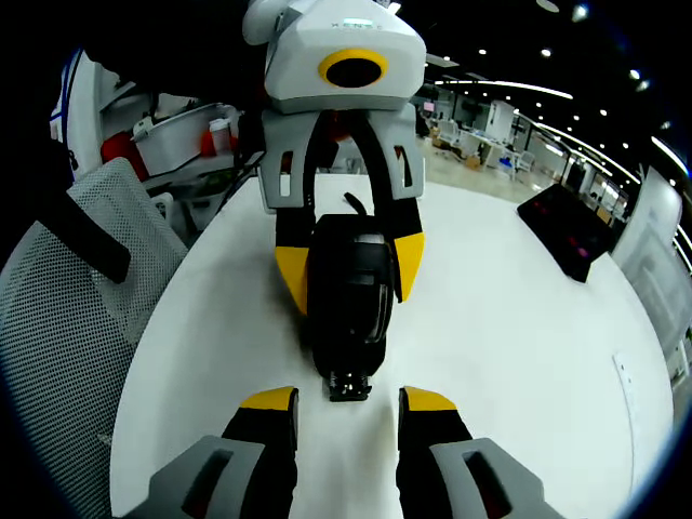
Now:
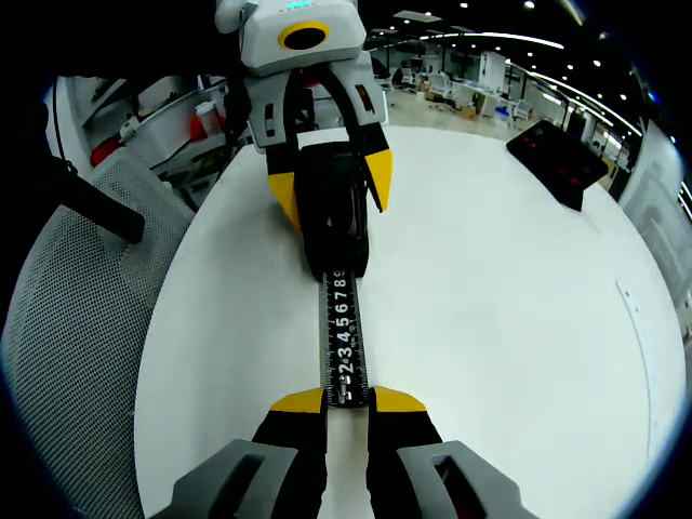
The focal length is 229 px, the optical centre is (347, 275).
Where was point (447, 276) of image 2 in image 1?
[456, 370]
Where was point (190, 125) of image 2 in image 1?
[202, 140]
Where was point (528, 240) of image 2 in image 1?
[536, 323]
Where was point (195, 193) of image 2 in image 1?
[195, 209]
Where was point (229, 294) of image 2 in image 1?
[219, 364]
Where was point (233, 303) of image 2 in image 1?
[222, 375]
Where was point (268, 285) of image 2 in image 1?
[263, 364]
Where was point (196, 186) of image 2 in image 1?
[197, 203]
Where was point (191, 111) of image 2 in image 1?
[205, 125]
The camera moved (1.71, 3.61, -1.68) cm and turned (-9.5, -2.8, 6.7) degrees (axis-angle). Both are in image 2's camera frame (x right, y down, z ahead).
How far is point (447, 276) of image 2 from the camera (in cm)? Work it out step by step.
In image 1: (456, 370)
Lens distortion: too large to triangulate
Depth by eye: about 17.2 cm
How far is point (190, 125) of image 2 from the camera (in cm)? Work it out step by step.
In image 1: (202, 140)
Lens distortion: too large to triangulate
Depth by eye: about 77.2 cm
